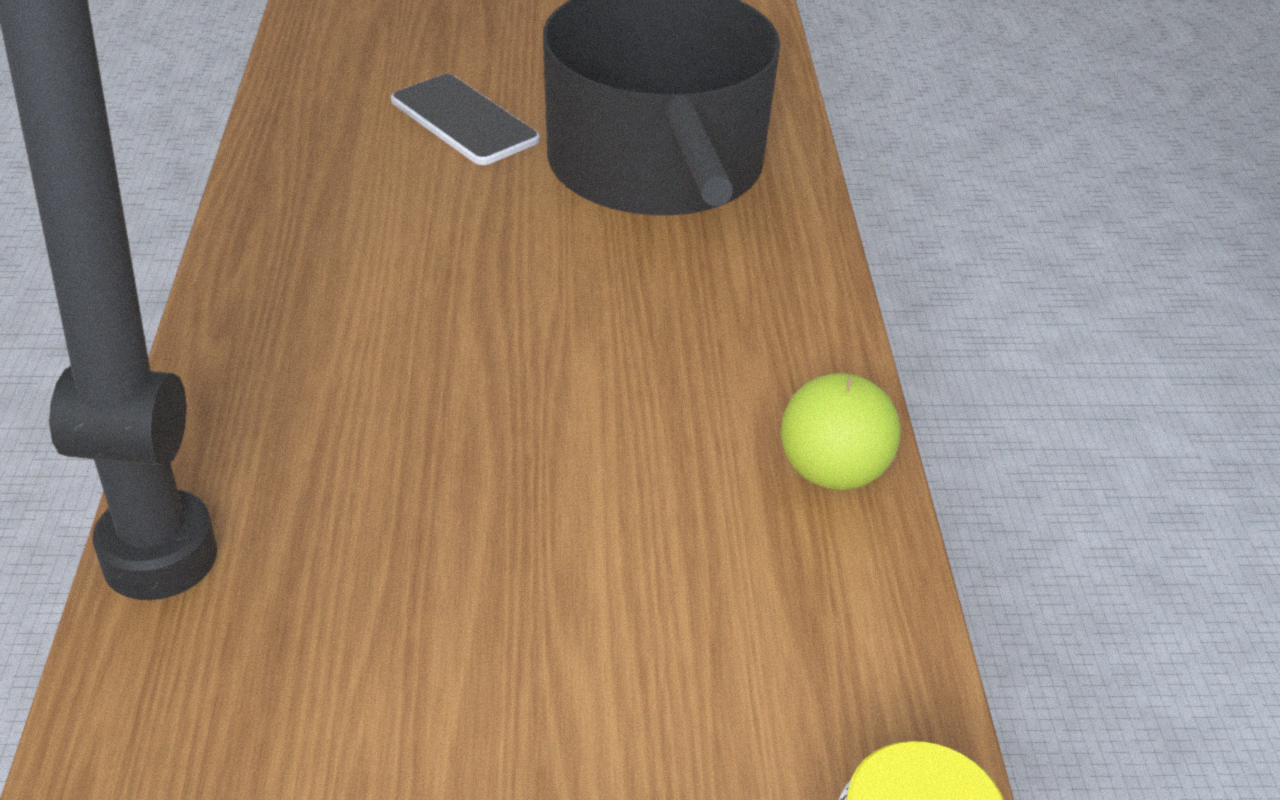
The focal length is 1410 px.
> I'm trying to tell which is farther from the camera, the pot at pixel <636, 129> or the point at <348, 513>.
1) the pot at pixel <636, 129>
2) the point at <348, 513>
1
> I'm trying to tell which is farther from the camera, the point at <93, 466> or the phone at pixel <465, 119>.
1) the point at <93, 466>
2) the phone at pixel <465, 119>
1
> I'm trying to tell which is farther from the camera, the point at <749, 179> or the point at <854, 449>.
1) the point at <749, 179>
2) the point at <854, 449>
1
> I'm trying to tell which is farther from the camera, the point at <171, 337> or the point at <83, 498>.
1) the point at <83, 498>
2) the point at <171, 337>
1
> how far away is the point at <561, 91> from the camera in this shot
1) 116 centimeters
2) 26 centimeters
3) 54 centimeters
1
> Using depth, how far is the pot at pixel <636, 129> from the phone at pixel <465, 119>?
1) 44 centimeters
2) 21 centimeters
2
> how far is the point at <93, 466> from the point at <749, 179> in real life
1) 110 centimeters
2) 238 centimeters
1
